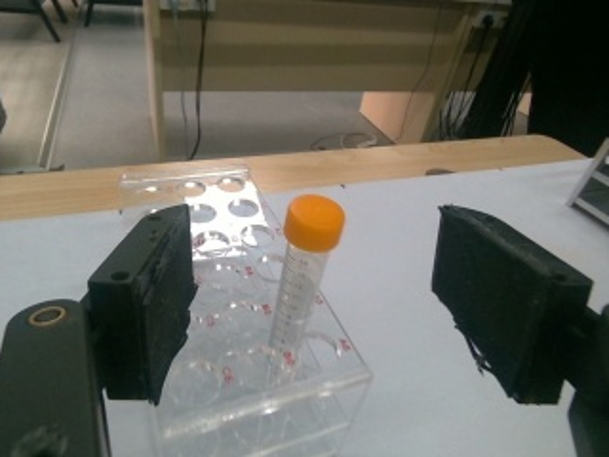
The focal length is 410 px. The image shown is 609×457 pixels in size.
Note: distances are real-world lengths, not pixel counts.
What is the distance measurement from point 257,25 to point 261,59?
11.3 centimetres

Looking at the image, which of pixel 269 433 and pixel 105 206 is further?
pixel 105 206

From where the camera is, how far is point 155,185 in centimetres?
23.3

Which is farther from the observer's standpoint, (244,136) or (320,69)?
(244,136)

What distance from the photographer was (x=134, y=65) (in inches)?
97.08

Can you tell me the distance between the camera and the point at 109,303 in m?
0.068

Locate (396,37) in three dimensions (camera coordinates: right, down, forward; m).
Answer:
(0.335, -0.702, 1.541)

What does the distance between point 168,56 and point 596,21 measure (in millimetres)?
1229

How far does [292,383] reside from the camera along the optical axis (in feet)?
0.484

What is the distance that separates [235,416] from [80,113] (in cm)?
212.4

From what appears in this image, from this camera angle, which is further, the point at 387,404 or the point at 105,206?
the point at 105,206

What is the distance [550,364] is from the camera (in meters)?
0.079

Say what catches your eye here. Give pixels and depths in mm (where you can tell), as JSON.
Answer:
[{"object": "clear plastic rack", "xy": [250, 372]}, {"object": "orange-capped tube", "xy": [305, 277], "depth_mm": 156}]

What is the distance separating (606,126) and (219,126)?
58.49 inches

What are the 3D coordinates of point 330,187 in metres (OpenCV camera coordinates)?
(0.023, -0.038, 0.390)

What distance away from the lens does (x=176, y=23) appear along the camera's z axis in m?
1.264

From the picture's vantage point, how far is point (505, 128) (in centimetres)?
149.7

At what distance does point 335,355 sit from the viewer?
16.1cm
